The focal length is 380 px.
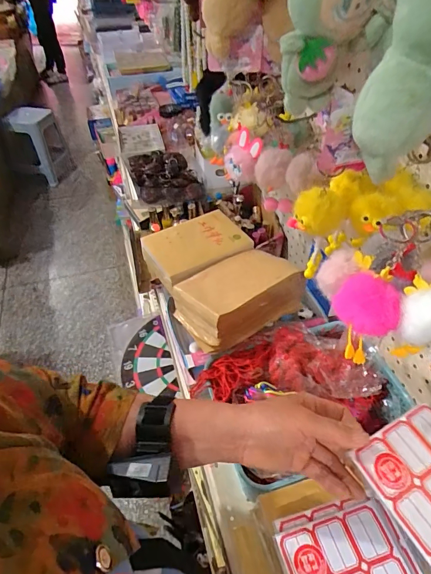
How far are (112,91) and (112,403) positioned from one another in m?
1.273

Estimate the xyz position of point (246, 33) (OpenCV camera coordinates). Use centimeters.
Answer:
(3.6, -29.3, 43.7)

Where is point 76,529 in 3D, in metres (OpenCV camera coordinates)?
(-0.085, 0.148, 0.231)

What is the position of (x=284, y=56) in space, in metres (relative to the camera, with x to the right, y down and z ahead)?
(0.062, -0.208, 0.340)

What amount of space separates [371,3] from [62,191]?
2.433m

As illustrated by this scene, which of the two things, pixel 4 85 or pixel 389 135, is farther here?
pixel 4 85

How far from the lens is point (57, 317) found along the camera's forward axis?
1.712m

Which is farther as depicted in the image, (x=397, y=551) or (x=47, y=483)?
(x=397, y=551)

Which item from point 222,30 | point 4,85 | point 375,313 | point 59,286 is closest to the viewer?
point 375,313

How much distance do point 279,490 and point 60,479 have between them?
29.8cm

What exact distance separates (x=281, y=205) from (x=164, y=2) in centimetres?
95.6

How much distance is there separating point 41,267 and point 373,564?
1.916 metres

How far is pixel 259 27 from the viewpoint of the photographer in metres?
0.433

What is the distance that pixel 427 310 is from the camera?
317mm

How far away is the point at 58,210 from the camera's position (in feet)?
7.646

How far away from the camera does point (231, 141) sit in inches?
22.54

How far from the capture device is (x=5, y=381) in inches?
12.42

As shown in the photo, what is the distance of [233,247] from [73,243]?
68.88 inches

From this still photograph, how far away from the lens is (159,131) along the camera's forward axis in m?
1.083

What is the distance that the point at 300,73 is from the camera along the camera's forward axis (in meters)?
0.344

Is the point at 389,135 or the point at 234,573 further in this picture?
the point at 234,573

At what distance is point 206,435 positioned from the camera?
362 mm

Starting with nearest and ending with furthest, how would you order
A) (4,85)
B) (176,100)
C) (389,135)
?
(389,135), (176,100), (4,85)
